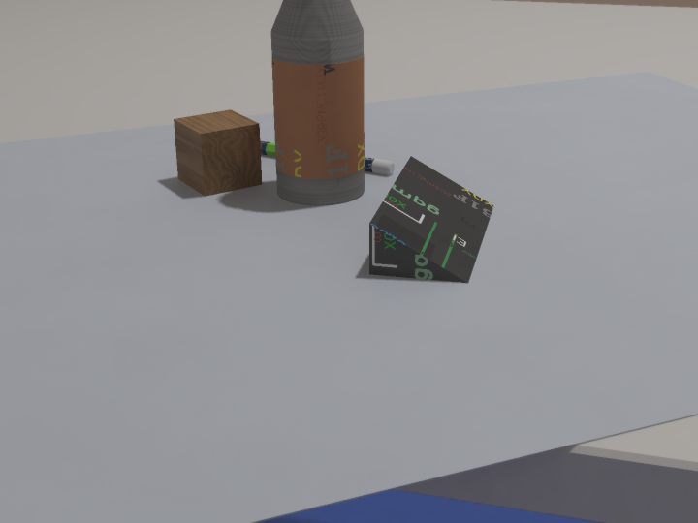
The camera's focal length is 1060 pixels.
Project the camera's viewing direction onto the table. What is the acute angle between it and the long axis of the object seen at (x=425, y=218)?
14°
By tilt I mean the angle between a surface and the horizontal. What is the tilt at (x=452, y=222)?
29°
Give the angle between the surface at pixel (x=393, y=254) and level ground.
90°
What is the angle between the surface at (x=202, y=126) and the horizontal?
0°
